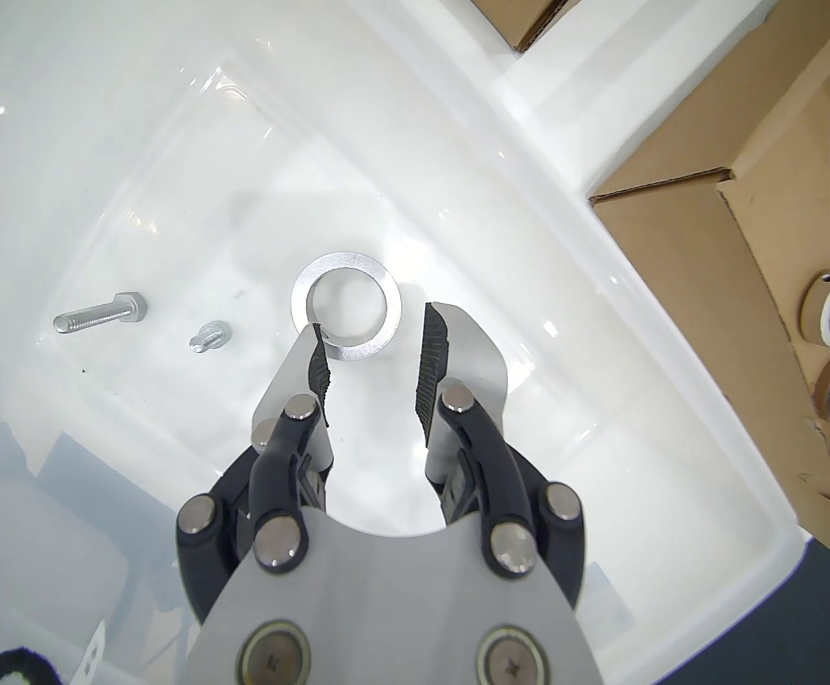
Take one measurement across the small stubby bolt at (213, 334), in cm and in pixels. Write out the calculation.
Real span ≈ 2.1 cm
Opposite edges: (189, 341), (232, 330)
Span in the image = sqrt((232 - 189)^2 + (341 - 330)^2) = 44 px
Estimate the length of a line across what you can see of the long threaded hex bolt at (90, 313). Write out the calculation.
Real span ≈ 3.9 cm
Opposite edges: (53, 320), (147, 304)
Span in the image = sqrt((147 - 53)^2 + (320 - 304)^2) = 95 px
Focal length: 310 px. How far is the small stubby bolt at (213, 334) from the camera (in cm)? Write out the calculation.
Distance from the camera = focal length * real span / span in the image = 310 * 2.1 / 44 = 14.8 cm
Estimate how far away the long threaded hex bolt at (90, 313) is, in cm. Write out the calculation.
Distance from the camera = focal length * real span / span in the image = 310 * 3.9 / 95 = 12.7 cm
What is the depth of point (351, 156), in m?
0.14
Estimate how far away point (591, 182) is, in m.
0.15
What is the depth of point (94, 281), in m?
0.14
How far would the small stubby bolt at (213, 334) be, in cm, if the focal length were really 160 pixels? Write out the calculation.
Distance from the camera = focal length * real span / span in the image = 160 * 2.1 / 44 = 7.6 cm
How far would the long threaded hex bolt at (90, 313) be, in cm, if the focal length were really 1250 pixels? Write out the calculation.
Distance from the camera = focal length * real span / span in the image = 1250 * 3.9 / 95 = 51.3 cm
